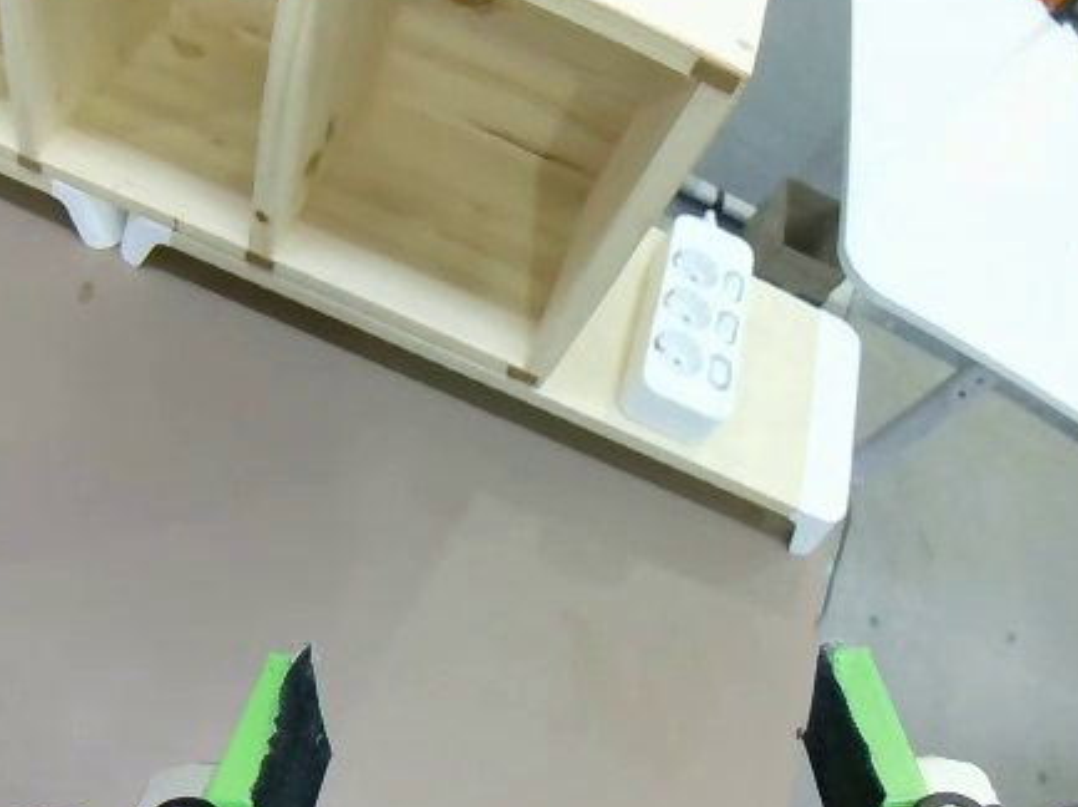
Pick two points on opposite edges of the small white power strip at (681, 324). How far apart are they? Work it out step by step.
True size ≈ 7.2 cm
Edges: (648, 315), (742, 342)
Apparent size = sqrt((742 - 648)^2 + (342 - 315)^2) = 98 px
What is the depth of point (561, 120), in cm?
63.4
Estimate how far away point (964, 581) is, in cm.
195.9
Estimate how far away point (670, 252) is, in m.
0.66
